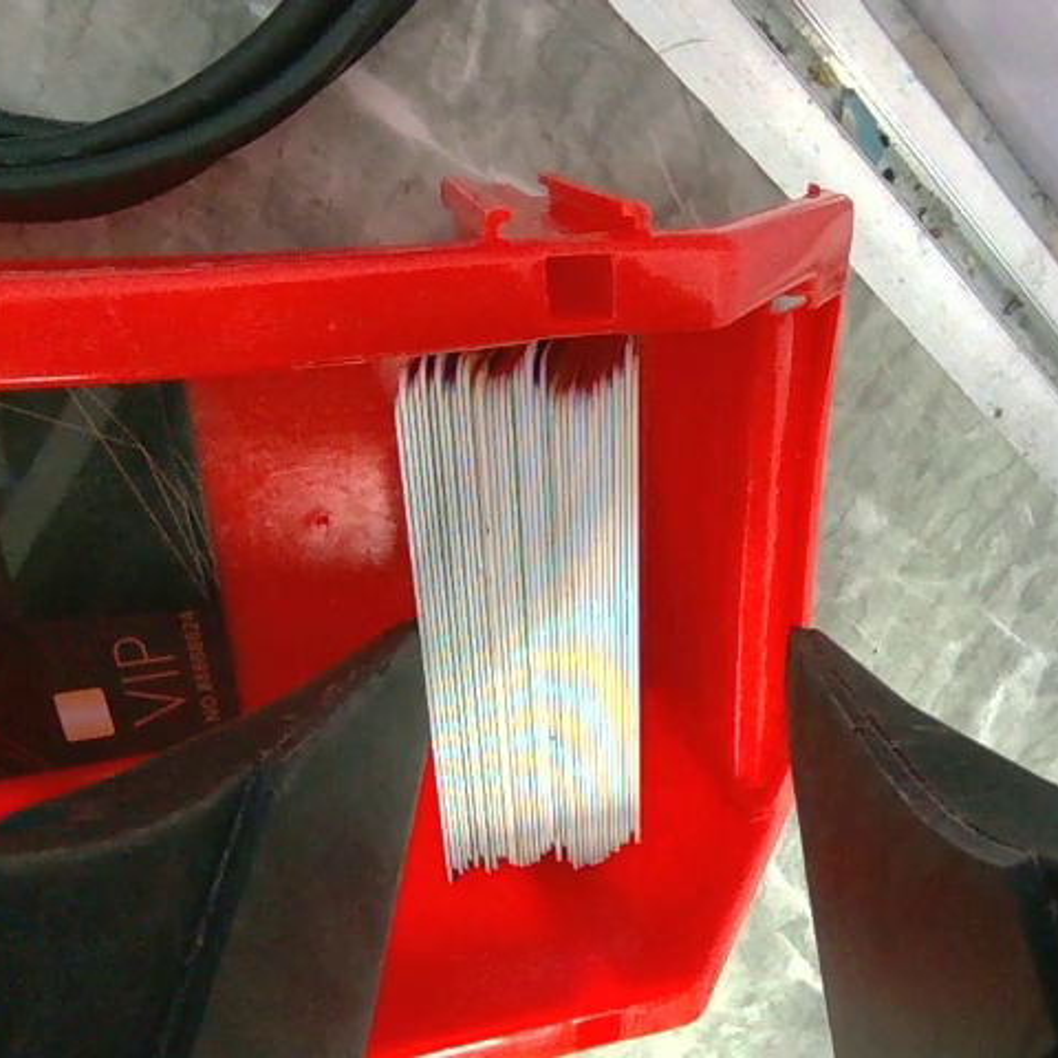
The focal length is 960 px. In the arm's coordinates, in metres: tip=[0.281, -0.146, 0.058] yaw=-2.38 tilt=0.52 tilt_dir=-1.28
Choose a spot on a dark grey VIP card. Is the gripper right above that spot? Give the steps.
Dark grey VIP card: at (12, 501)
Going straight down, the gripper lands at: (599, 629)
Gap right in the image ≈ -0.091 m
Gap up in the image ≈ 0.019 m
Image right, in the arm's axes = (cos(yaw), sin(yaw)) = (cos(-2.38), sin(-2.38)) = (-0.724, -0.690)
Image up, in the arm's axes = (-sin(yaw), cos(yaw)) = (0.690, -0.724)
Move = gap right × image right + gap up × image up = -0.091 × (-0.724, -0.690) + 0.019 × (0.690, -0.724) = (0.079, 0.049) m
Target = tip + move = (0.281, -0.146) + (0.079, 0.049) = (0.360, -0.097) m
Length of the move = √(0.079² + 0.049²) = 0.093 m
Lined up (within 0.02 m)? 0.093 ≥ 0.02, so no
